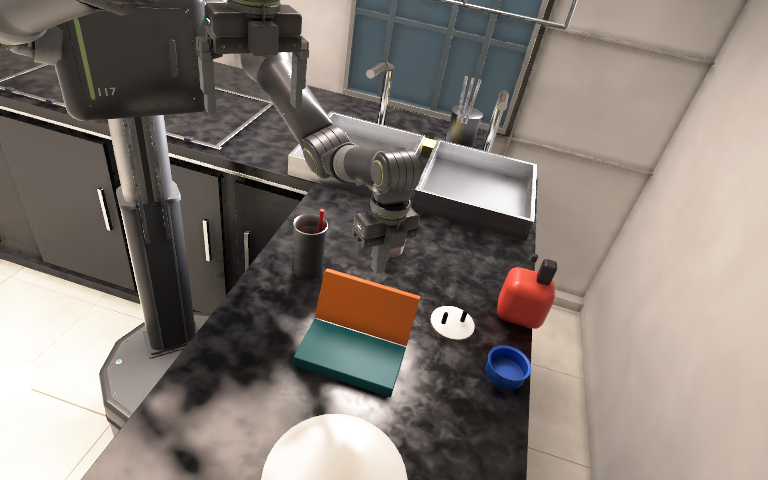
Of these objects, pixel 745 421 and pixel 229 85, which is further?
pixel 229 85

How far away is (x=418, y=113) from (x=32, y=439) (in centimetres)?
194.9

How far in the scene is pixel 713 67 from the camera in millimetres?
1914

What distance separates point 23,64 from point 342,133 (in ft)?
5.824

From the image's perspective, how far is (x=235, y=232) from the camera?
74.88 inches

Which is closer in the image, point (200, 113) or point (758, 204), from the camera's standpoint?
point (758, 204)

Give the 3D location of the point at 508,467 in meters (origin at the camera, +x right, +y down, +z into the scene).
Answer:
(0.239, 0.437, 0.949)

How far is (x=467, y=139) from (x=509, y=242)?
581 mm

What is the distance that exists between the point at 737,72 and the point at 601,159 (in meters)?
0.627

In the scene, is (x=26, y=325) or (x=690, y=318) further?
(x=26, y=325)

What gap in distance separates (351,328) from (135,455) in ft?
1.567

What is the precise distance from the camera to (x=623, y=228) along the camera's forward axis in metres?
2.397

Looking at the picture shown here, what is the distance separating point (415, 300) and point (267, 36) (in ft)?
2.112

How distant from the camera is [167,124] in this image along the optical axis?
1.787 m

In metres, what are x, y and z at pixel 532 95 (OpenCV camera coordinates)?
(0.654, -0.637, 2.178)

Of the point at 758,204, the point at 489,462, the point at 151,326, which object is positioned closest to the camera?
the point at 489,462

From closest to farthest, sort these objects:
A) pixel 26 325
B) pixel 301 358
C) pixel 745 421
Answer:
1. pixel 301 358
2. pixel 745 421
3. pixel 26 325

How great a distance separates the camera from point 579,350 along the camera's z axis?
2.476m

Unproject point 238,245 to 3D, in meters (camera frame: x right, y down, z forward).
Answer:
(-0.561, 0.021, 1.906)

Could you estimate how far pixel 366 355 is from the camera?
1.072m

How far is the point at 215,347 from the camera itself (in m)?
1.067

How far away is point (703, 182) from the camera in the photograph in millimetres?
1728

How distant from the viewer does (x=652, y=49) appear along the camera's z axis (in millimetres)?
1943
